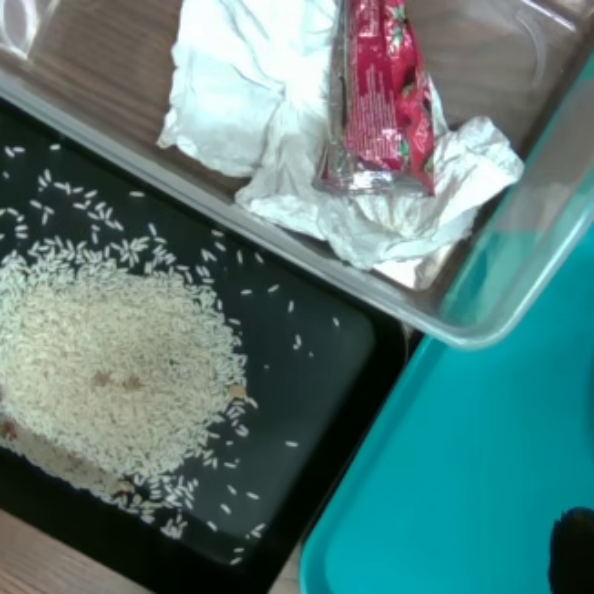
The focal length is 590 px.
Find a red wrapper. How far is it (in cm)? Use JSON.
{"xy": [376, 159], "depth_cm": 25.7}
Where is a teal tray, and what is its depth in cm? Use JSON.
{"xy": [481, 458], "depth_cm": 32.5}
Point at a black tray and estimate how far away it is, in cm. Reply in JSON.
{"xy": [219, 587], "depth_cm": 33.0}
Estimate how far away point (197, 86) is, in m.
0.294
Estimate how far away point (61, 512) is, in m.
0.333
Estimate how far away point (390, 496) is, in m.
0.330
